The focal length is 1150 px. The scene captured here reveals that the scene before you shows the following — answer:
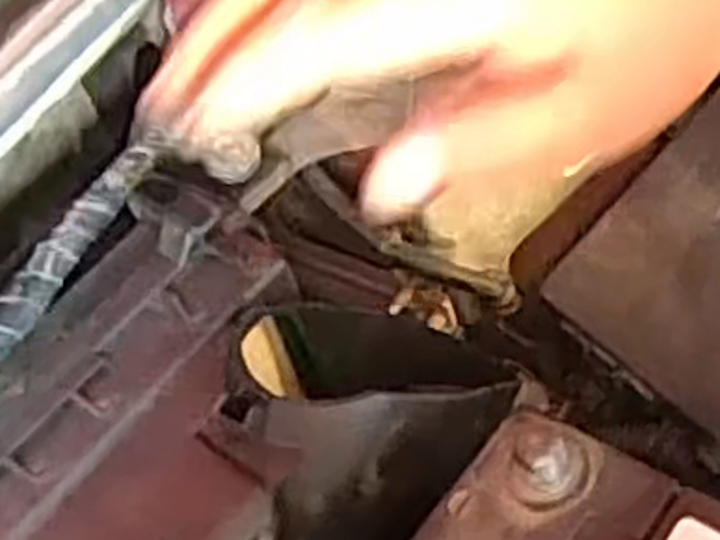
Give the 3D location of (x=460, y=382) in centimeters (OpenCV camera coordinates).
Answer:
(4.4, 4.9, 50.3)

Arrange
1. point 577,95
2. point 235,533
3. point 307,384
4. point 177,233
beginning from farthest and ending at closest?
point 307,384
point 177,233
point 235,533
point 577,95

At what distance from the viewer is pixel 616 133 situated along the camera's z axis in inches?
12.57

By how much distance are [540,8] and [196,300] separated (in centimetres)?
18.1

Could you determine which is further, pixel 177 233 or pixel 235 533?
pixel 177 233

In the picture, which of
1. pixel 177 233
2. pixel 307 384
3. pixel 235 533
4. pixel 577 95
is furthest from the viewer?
pixel 307 384

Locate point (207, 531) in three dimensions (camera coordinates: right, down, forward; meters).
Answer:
(-0.046, 0.084, 0.393)

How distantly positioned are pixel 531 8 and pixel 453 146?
44 mm

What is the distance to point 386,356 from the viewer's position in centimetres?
49.9

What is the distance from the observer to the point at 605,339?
49.7cm

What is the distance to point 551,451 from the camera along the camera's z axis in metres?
0.360

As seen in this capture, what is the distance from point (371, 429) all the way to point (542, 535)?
73mm

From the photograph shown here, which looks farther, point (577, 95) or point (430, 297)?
point (430, 297)

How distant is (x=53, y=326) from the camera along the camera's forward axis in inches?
16.66

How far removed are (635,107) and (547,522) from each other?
5.45 inches

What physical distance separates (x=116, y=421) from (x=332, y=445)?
2.74 inches

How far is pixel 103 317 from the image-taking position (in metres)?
0.425

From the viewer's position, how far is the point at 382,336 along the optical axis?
19.59 inches

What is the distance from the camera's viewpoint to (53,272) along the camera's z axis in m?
0.431

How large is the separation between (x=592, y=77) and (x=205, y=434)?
0.182 m

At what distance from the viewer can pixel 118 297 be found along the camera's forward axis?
427 mm

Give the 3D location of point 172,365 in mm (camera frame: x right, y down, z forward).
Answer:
(-60, 33, 419)
